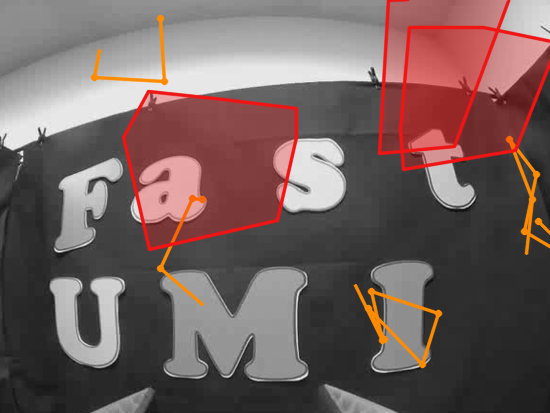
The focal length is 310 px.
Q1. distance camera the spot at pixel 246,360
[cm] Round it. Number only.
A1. 63

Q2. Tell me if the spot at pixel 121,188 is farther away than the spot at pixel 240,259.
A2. yes

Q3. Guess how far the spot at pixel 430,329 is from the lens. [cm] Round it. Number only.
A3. 63

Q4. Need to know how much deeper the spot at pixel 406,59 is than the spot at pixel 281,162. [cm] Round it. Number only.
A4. 27

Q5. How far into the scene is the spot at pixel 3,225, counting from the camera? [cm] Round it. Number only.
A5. 83

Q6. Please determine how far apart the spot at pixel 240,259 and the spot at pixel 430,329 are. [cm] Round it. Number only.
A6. 50

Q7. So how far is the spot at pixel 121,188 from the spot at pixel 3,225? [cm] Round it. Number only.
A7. 54

